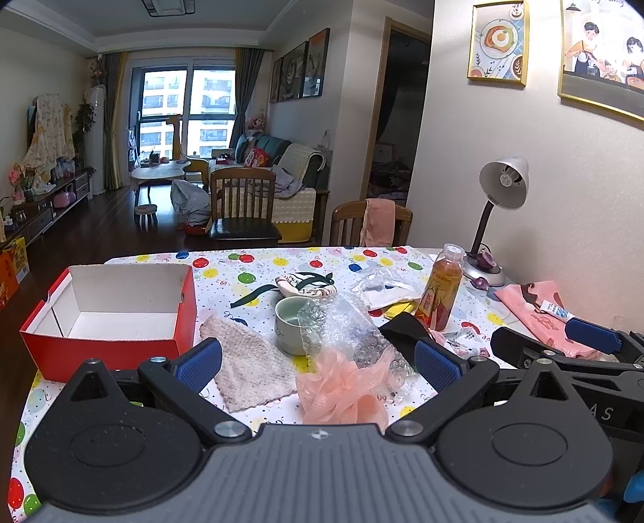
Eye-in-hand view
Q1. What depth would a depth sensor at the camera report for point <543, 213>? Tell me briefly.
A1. Around 81.4 centimetres.

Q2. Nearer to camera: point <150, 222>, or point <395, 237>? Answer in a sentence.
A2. Point <395, 237> sits closer.

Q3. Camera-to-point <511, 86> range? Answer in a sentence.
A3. The depth is 81.8 centimetres.

